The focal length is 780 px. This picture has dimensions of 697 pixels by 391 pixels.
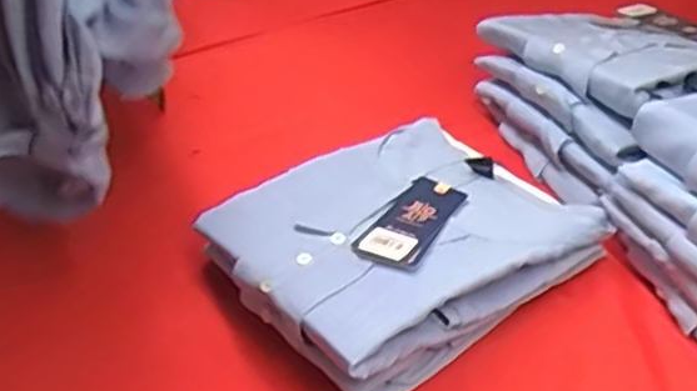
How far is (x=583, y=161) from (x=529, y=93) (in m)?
0.084

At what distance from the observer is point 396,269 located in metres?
0.553

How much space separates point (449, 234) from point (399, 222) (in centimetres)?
3.9

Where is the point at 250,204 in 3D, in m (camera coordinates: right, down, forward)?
(-0.078, 0.007, 0.641)

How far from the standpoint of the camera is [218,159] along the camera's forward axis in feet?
2.605

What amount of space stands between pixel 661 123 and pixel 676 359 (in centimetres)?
17.8

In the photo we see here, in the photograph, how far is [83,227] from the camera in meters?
0.634

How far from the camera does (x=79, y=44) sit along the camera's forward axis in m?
0.473

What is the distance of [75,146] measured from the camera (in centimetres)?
53.6

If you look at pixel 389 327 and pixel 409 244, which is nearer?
pixel 389 327

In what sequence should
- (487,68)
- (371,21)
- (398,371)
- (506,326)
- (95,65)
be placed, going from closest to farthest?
1. (95,65)
2. (398,371)
3. (506,326)
4. (487,68)
5. (371,21)

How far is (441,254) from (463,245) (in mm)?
23

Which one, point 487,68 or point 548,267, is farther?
point 487,68

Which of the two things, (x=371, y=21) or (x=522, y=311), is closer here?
(x=522, y=311)

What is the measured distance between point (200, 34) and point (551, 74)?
0.435 meters

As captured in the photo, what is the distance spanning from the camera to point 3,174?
570 millimetres

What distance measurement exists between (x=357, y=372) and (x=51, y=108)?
0.827ft

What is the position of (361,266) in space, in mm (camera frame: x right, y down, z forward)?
(9, 51, 556)

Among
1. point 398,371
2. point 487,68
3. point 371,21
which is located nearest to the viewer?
point 398,371

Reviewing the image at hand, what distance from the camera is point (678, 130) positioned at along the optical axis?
55.1 cm

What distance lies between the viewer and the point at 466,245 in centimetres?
58.0

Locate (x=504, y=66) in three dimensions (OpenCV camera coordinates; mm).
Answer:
(152, -125, 757)

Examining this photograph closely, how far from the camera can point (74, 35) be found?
472 mm
